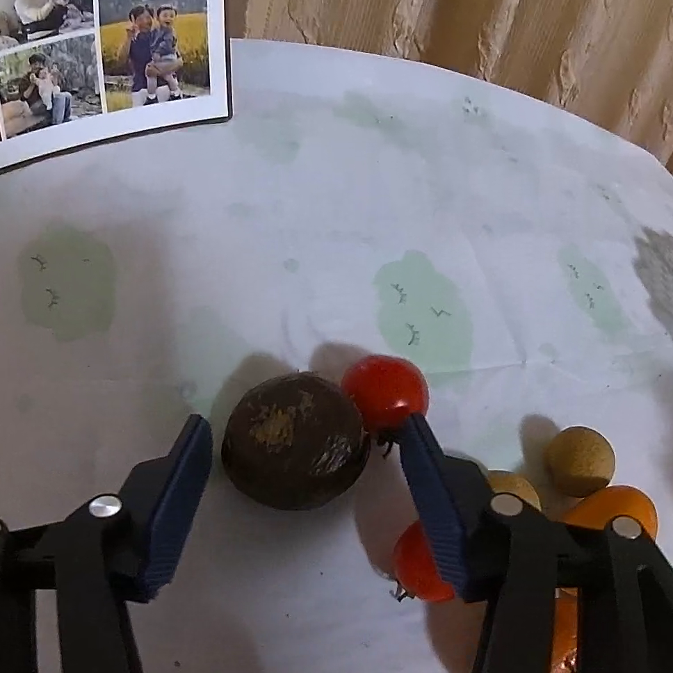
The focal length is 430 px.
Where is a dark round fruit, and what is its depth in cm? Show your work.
Position in the image: (296, 442)
Endpoints: (232, 481), (354, 404)
Size in the image = √((354 - 232)² + (481 - 404)²) = 144 px
Actual size ≈ 4.1 cm
Distance = focal length × actual size / size in the image = 430 × 4.1 / 144 = 12.2 cm
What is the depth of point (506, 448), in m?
0.144
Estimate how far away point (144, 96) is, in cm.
22.7
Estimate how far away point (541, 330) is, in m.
0.185
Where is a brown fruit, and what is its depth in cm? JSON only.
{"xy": [578, 457], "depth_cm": 12.5}
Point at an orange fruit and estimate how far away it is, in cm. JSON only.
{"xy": [613, 502], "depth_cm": 10.4}
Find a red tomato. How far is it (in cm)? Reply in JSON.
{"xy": [416, 571], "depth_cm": 9.8}
